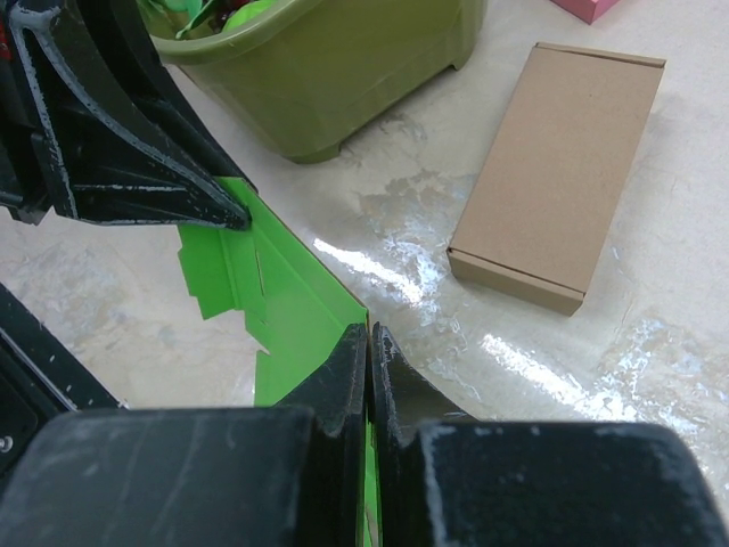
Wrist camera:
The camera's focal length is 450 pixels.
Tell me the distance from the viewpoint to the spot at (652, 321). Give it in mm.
307 millimeters.
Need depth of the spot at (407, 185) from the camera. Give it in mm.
383 millimeters.
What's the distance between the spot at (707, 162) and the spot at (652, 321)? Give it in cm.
13.1 centimeters.
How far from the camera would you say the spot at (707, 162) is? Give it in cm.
32.8 centimeters.
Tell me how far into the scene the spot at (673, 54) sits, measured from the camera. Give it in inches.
14.1 inches.
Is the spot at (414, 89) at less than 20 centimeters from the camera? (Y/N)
N.
